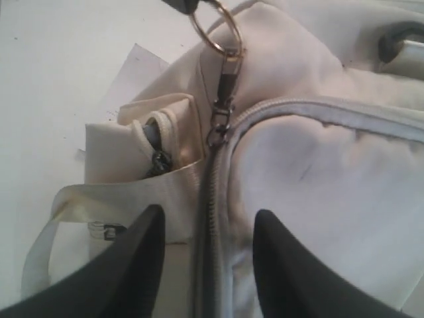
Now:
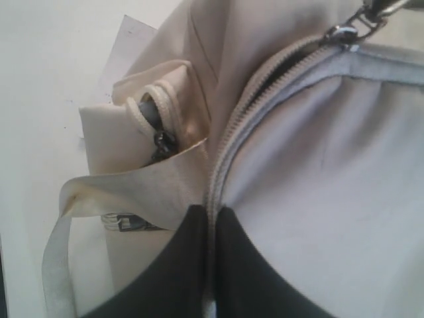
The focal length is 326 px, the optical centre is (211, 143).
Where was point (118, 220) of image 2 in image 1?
[104, 229]
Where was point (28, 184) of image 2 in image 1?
[23, 186]
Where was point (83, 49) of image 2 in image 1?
[93, 68]
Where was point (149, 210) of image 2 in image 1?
hidden
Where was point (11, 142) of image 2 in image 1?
[13, 145]
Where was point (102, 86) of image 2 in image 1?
[105, 104]
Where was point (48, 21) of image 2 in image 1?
[64, 39]
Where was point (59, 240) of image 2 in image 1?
[45, 242]
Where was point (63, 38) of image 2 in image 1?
[76, 57]
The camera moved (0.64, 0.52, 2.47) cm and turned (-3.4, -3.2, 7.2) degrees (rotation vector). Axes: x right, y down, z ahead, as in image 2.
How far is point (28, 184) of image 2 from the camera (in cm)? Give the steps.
Same point in image 1: (23, 186)
Lens distortion: small
Without the rotation = (23, 186) rotated by (3.4, 3.2, -7.2) degrees = (53, 187)
Shift in x = 53 - 28 = 25 px
Pixels from centre = 53 - 211 = -158 px
Depth = (focal length · move right - pixels from centre · move ahead) / shift = (326 · 0.64 - (-158) · 2.47) / 25 = (208.64 - (-390.26)) / 25 = 598.9 / 25 = 24.0 cm
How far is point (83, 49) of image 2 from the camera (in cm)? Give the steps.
Same point in image 1: (93, 68)
Lens distortion: small
Without the rotation = (93, 68) rotated by (3.4, 3.2, -7.2) degrees = (102, 63)
Shift in x = 102 - 83 = 19 px
Pixels from centre = 102 - 211 = -109 px
Depth = (focal length · move right - pixels from centre · move ahead) / shift = (326 · 0.64 - (-109) · 2.47) / 19 = (208.64 - (-269.23)) / 19 = 477.87 / 19 = 25.2 cm
